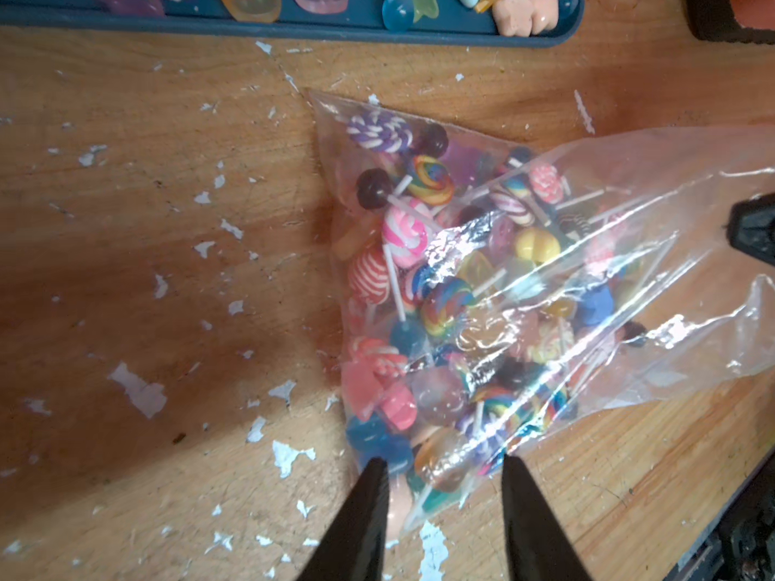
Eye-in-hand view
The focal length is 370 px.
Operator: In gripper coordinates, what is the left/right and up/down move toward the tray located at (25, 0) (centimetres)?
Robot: left: 12.5 cm; up: 10.6 cm
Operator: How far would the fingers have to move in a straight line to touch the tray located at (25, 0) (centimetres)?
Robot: about 17.8 cm
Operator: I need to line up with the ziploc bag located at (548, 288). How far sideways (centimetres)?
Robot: right: 4.1 cm
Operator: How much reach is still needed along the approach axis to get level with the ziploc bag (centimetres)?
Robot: about 5.8 cm
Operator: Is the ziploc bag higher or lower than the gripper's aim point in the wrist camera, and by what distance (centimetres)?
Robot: up: 1.9 cm
